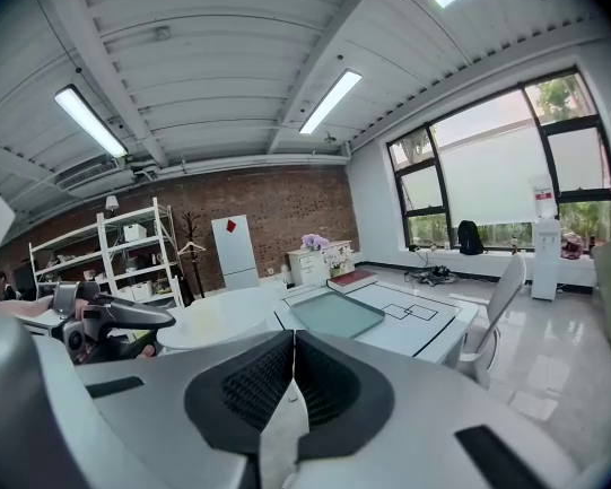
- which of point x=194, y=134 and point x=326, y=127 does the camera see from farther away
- Point x=326, y=127.
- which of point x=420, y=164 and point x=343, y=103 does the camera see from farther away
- Point x=420, y=164.
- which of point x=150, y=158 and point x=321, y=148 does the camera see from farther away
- Point x=321, y=148.
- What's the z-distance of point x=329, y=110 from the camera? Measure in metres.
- 1.8m.
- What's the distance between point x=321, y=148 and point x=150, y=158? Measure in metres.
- 3.5m.
